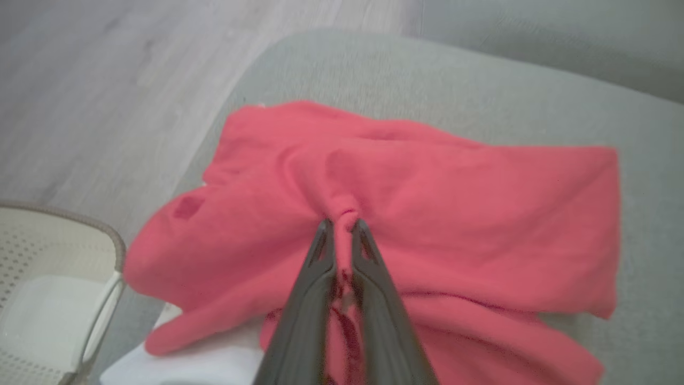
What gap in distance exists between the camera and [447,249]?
110 mm

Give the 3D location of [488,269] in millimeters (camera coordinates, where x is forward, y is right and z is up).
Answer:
(108, 62, -35)

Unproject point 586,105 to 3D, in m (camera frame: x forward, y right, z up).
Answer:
(0.217, 0.213, 0.070)

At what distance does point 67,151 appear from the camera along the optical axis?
586 millimetres

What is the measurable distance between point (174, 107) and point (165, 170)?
18.7 cm

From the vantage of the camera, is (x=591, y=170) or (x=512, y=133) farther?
(x=512, y=133)

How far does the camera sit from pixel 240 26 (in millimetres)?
828

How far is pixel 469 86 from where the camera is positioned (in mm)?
221

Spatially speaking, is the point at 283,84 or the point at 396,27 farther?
the point at 396,27

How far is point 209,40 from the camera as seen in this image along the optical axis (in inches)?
30.96

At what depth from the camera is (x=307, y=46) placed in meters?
0.257

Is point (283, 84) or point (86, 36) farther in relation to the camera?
point (86, 36)

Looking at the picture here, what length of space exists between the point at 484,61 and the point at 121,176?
719 millimetres

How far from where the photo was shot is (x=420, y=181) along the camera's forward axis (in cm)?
12.0

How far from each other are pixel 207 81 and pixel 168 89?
0.101 metres

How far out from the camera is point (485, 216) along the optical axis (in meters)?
0.111

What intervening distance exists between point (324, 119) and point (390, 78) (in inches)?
3.78
